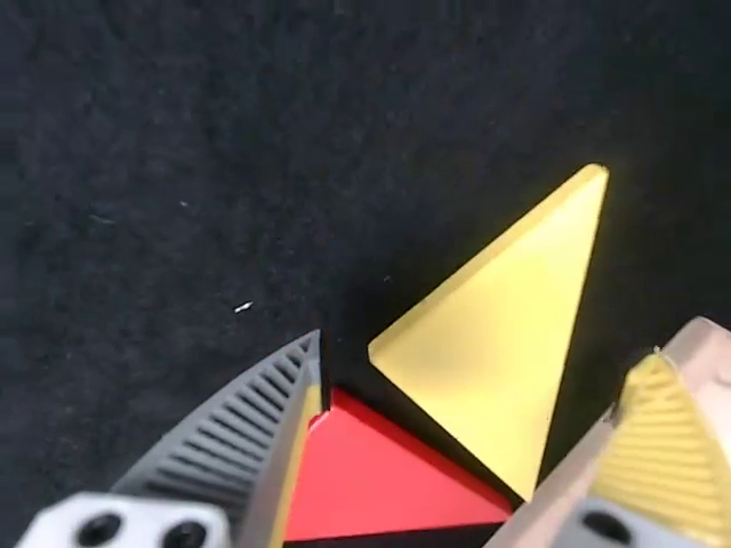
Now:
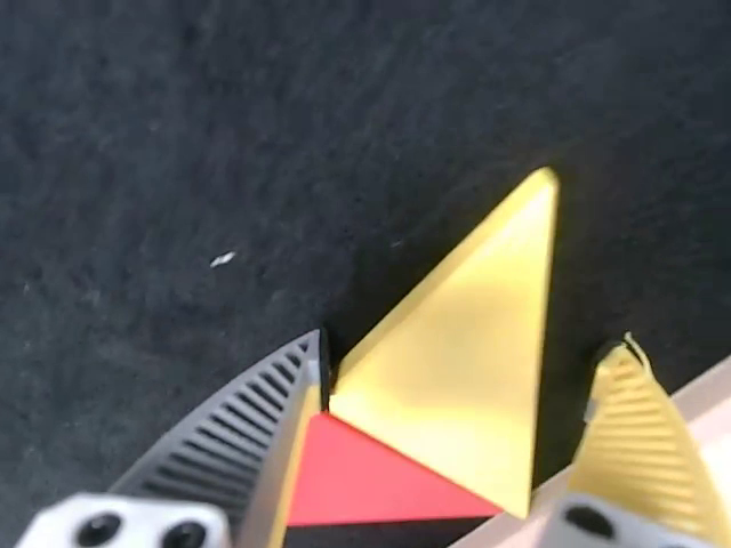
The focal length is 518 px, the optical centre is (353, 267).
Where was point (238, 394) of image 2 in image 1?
on the gripper
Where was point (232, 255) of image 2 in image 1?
[250, 303]
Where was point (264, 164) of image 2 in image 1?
[275, 225]
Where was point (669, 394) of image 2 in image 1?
hidden
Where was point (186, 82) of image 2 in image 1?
[210, 168]
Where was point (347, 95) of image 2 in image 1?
[337, 165]
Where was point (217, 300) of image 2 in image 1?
[239, 345]
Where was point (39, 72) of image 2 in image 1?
[89, 171]
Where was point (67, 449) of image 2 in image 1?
hidden
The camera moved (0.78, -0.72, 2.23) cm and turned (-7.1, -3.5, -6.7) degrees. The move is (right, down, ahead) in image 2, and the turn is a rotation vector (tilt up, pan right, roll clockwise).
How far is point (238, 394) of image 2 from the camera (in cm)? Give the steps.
Same point in image 1: it moves with the camera, so can't triangulate
Depth ≈ 10.0 cm
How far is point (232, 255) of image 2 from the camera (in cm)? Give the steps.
Same point in image 1: (250, 303)
Lens distortion: small
Without the rotation = (250, 303) rotated by (7.1, 3.5, 6.7) degrees = (283, 228)
Shift in x = 283 - 232 = 51 px
Pixels from centre = 283 - 353 = -70 px
Depth = (focal length × move right - pixels from centre × move ahead) / shift = (518 × 0.78 - (-70) × 2.23) / 51 = (404.04 - (-156.1)) / 51 = 560.14 / 51 = 11.0 cm
